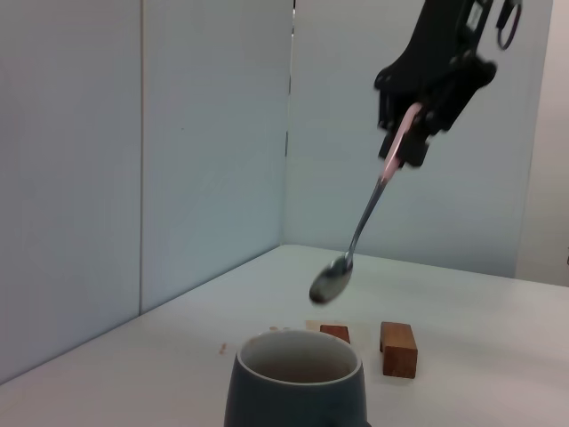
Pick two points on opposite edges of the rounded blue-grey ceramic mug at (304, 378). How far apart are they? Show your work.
Real span ≈ 8.0 cm
Edge pixels: (231, 378), (364, 378)
Apparent span = 364 − 231 = 133 px
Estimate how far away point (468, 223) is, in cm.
91.2
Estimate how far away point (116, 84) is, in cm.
55.3
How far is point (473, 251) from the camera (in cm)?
91.6
